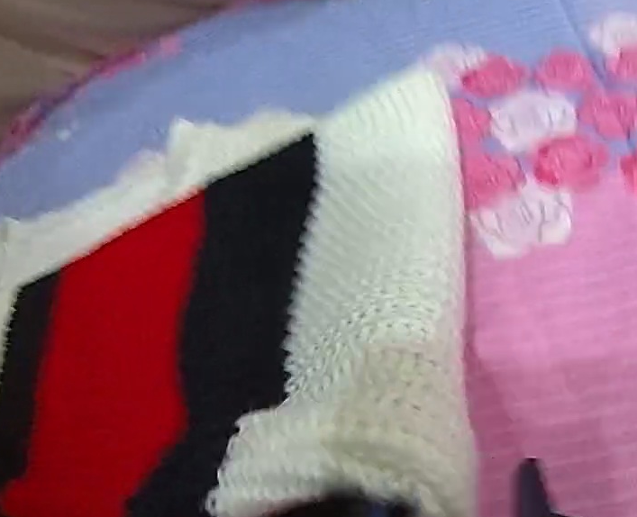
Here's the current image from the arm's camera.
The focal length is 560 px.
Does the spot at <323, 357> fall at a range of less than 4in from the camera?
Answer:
No
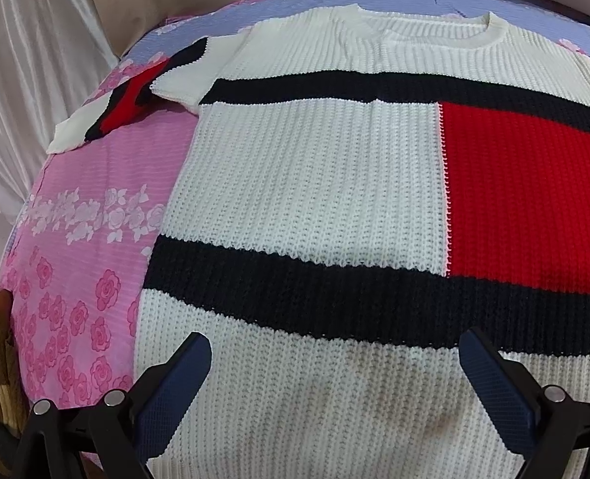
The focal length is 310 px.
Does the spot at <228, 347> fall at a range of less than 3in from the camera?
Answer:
No
